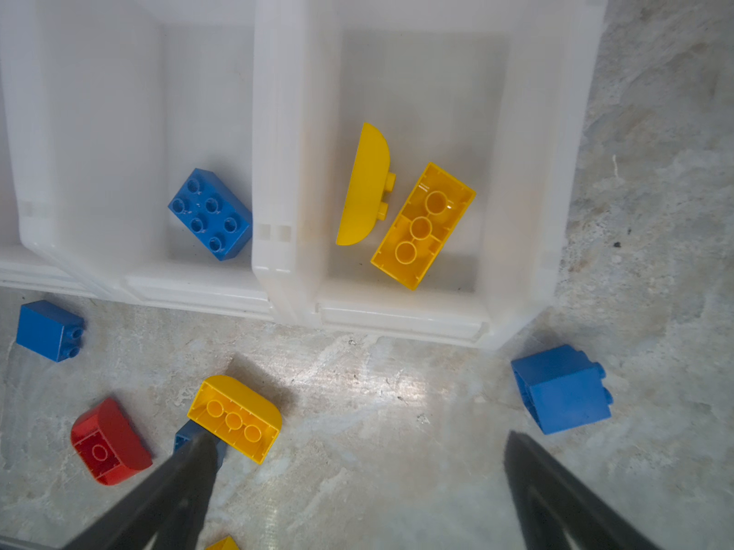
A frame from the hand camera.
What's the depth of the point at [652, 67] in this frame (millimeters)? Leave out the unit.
176
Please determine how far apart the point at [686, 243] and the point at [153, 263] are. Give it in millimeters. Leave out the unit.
341
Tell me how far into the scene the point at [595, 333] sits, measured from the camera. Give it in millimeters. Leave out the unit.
204
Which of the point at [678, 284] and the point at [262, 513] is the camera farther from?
point at [262, 513]
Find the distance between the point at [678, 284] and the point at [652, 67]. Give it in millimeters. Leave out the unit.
122
